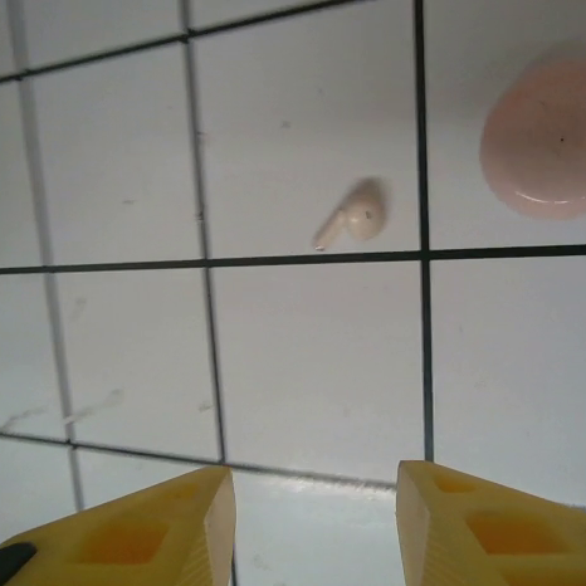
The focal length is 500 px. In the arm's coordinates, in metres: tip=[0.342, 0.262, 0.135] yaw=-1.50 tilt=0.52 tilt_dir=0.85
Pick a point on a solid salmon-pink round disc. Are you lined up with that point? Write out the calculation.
Solid salmon-pink round disc: at (563, 137)
Spot straight below the gripper: (421, 362)
Error right in the image ~ 0.048 m
Error up in the image ~ 0.079 m
Image right, in the arm's axes = (cos(yaw), sin(yaw)) = (cos(-1.50), sin(-1.50)) = (0.071, -0.997)
Image up, in the arm's axes = (-sin(yaw), cos(yaw)) = (0.997, 0.071)
Move = error right * image right + error up * image up = 0.048 * (0.071, -0.997) + 0.079 * (0.997, 0.071) = (0.082, -0.042) m
New position = tip + move = (0.342, 0.262) + (0.082, -0.042) = (0.424, 0.220) m
Length of the move = sqrt(0.082**2 + (-0.042)**2) = 0.092 m
Lined up (within 0.02 m)? 0.092 >= 0.02, so no
